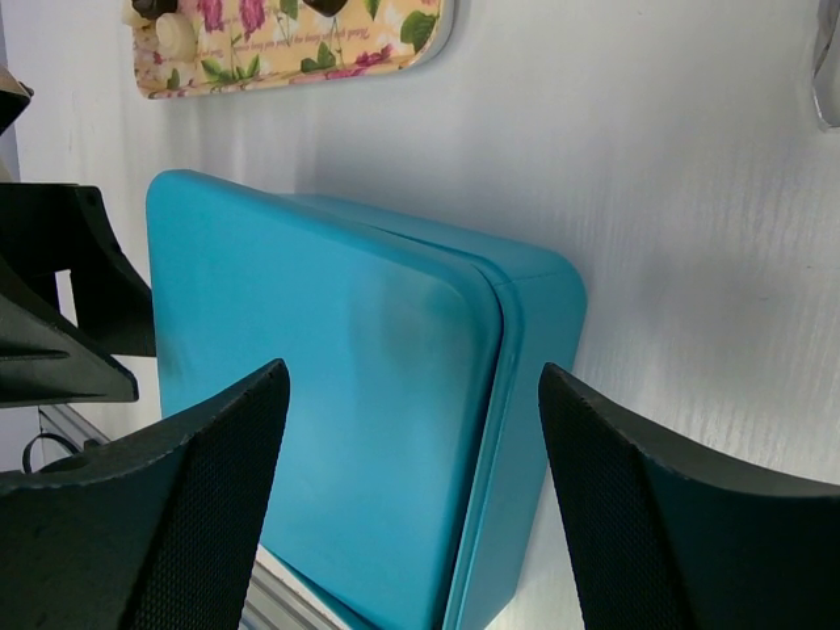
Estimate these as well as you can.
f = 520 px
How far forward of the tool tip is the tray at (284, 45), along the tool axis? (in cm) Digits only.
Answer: 22.4
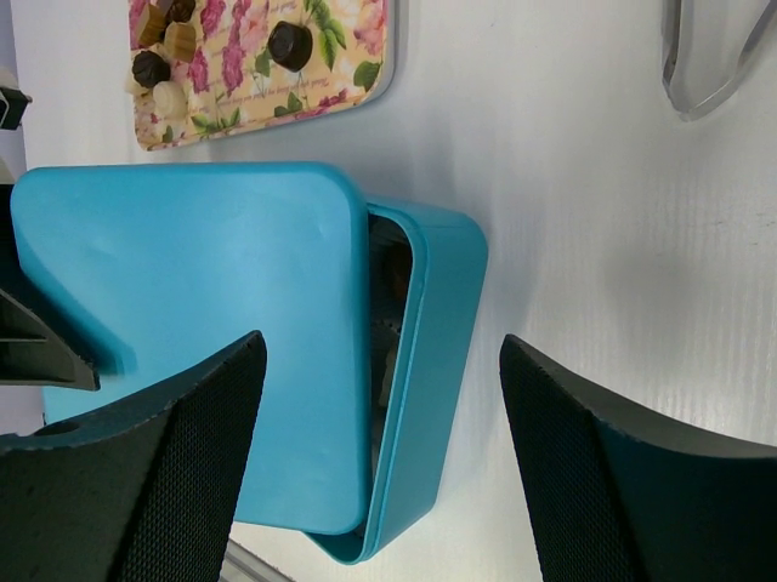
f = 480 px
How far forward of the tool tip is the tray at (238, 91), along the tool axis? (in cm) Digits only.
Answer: 25.2
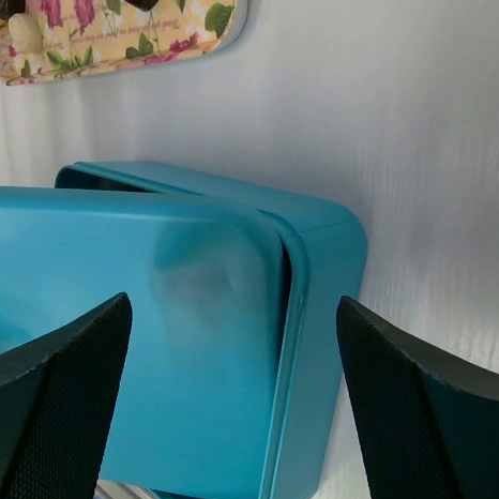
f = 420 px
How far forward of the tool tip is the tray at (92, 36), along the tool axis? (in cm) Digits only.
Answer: 23.1
